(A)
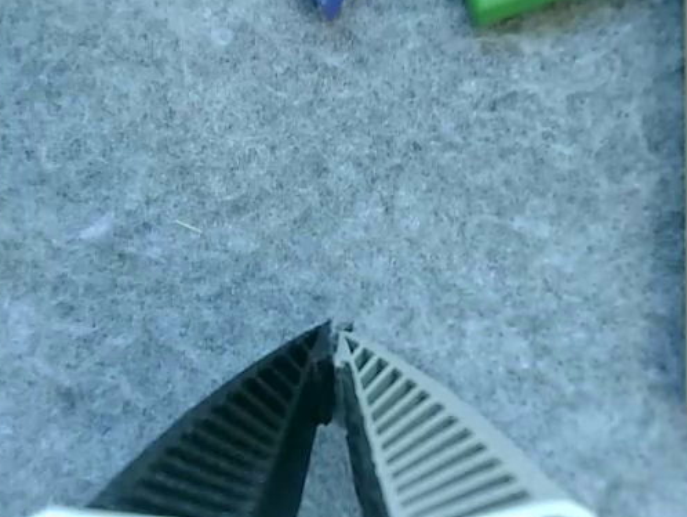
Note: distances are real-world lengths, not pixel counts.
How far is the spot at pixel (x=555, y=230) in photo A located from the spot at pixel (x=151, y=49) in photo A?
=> 9.7 cm.
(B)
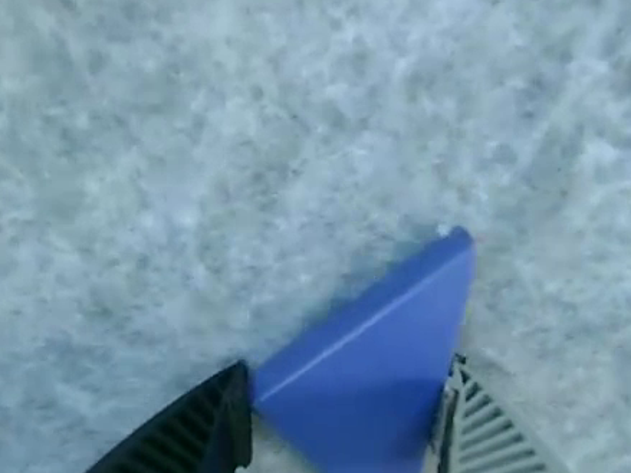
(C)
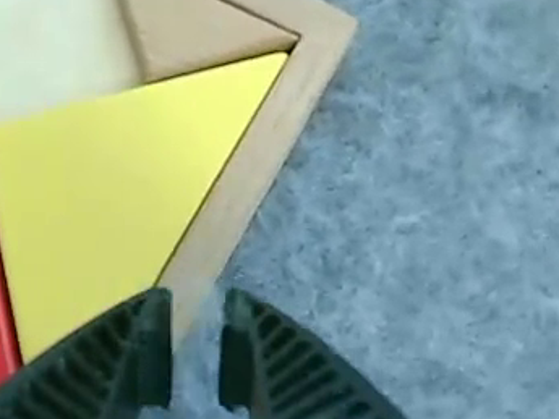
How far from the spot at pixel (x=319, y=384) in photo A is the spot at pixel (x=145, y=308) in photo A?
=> 4.6 cm.
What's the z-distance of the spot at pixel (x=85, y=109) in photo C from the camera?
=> 15.1 cm.
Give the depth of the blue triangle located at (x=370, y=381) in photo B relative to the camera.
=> 10.6 cm.
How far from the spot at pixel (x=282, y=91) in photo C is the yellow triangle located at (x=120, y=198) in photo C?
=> 4.1 cm.
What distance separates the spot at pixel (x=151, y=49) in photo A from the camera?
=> 14.2 cm.
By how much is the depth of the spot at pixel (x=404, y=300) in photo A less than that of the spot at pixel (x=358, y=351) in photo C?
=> 2.3 cm.
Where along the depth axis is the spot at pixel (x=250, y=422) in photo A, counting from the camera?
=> 10.0 cm.
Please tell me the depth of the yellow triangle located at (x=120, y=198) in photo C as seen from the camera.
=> 14.8 cm.
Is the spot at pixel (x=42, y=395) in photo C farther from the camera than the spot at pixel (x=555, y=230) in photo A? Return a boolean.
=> False
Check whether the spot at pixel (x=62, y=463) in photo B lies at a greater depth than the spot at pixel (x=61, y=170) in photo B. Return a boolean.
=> True
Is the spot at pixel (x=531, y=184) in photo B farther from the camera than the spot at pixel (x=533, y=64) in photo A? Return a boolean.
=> False
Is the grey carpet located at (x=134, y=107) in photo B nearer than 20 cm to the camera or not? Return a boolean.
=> True
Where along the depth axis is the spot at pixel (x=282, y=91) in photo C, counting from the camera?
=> 15.6 cm.
